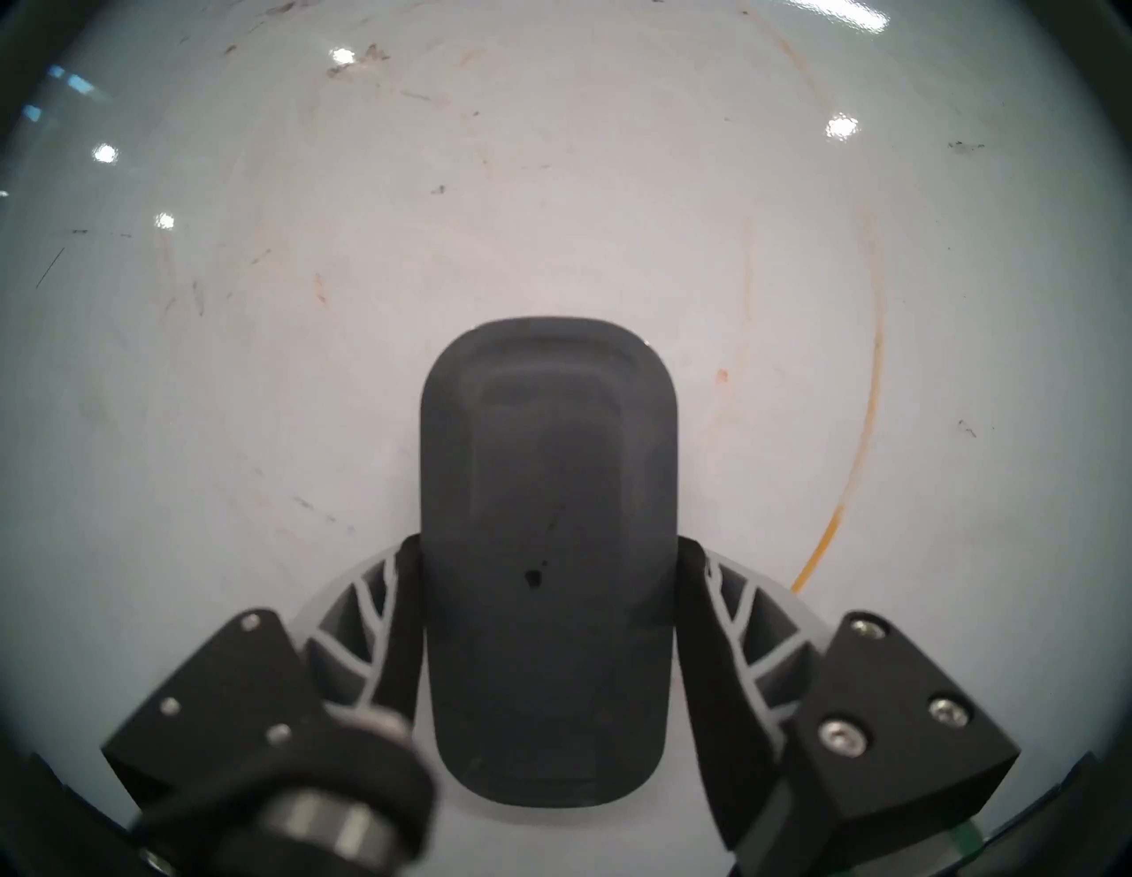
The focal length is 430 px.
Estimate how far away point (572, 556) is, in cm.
9.3
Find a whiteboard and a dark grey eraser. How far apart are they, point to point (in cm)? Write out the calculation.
Whiteboard: at (245, 398), depth ≈ 11.9 cm
Dark grey eraser: at (548, 550), depth ≈ 9.3 cm
Offset in the image plane ≈ 9.9 cm
Depth offset = 11.9 - 9.3 = 2.6 cm
Total distance = sqrt(offset in the image plane^2 + depth offset^2) = sqrt(9.9^2 + 2.6^2) = 10.2 cm
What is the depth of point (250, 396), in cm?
11.9
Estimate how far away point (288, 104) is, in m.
0.11
